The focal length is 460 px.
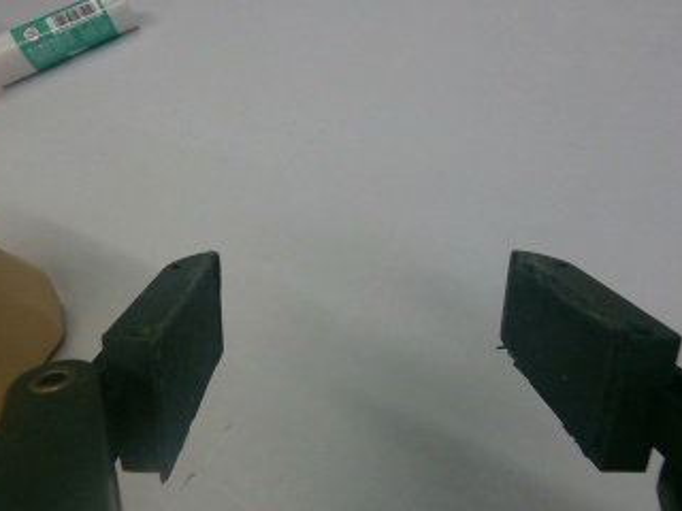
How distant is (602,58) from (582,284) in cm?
17.9

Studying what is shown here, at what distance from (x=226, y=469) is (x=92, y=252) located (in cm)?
11.4

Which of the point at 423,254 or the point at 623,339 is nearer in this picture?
the point at 623,339

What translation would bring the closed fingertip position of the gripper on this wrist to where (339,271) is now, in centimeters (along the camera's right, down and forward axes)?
(-0.5, 0.0, 6.0)

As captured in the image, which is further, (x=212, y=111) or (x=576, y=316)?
(x=212, y=111)

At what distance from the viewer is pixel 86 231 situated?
0.204 meters

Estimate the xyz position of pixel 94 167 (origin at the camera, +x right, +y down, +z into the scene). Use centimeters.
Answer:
(-12.5, -4.5, 22.8)

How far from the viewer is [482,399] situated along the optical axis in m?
0.141

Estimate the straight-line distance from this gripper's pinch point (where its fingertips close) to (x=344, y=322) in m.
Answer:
0.052

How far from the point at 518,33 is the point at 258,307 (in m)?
0.188

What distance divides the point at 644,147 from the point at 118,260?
0.217 m

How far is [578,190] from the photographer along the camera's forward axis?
17.7cm

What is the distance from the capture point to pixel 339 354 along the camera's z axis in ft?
0.510

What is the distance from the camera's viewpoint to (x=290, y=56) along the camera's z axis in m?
0.254

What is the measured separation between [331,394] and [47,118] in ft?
0.769

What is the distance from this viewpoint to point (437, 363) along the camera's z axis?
14.9 cm

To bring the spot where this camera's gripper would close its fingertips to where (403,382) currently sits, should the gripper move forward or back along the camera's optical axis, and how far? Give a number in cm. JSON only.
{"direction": "forward", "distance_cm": 3.5}

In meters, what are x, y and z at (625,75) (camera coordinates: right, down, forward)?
(0.124, -0.079, 0.207)

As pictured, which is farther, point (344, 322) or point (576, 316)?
point (344, 322)

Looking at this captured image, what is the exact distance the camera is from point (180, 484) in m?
0.140

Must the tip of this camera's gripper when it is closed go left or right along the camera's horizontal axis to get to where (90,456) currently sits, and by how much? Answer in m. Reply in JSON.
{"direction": "left", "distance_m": 0.032}

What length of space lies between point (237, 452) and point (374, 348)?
0.054 m

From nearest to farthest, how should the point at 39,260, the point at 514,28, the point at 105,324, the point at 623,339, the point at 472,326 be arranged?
the point at 623,339, the point at 472,326, the point at 105,324, the point at 39,260, the point at 514,28

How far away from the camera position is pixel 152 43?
0.286 m

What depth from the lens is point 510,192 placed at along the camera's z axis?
18.1 centimetres

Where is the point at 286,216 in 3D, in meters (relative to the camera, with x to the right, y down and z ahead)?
(-0.023, -0.016, 0.191)

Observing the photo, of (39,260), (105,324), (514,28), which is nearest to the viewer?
(105,324)
